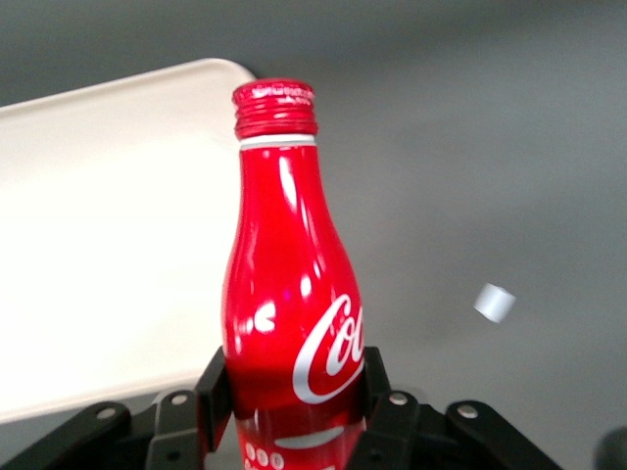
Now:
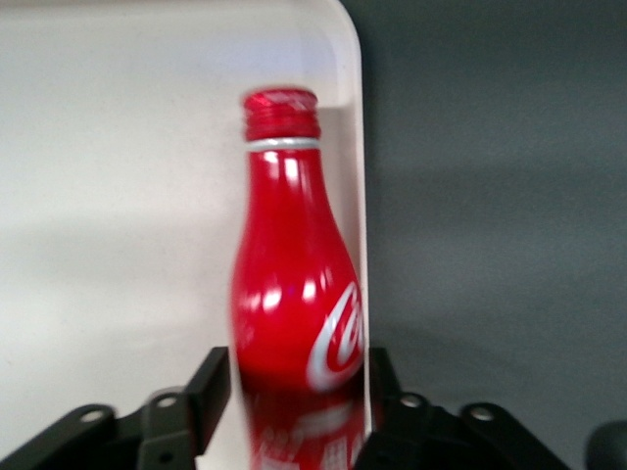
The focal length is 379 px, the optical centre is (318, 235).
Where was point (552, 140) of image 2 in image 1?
[382, 121]
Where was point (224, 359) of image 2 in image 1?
on the gripper
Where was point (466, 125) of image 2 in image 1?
[333, 121]
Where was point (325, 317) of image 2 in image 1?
moved
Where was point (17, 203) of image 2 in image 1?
[96, 204]
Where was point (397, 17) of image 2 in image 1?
[283, 69]
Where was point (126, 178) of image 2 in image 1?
[153, 181]
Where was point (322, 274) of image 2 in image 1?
moved
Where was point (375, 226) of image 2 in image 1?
hidden
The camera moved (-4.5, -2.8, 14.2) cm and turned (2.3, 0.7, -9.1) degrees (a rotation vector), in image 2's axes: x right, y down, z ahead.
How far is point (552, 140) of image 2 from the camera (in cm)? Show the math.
In image 1: (382, 121)
Lens distortion: small
Without the rotation = (382, 121) rotated by (-2.3, -0.7, 9.1) degrees = (392, 149)
Shift in x = 392 - 552 = -160 px
Pixels from centre = 392 - 318 = 74 px
Depth = (focal length × move right - pixels from centre × move ahead) / shift = (379 × (-4.5) - 74 × 14.2) / (-160) = (-1705.5 - 1050.8) / (-160) = -2756.3 / (-160) = 17.2 cm
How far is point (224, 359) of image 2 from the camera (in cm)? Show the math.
In image 1: it moves with the camera, so can't triangulate
Depth ≈ 14.0 cm
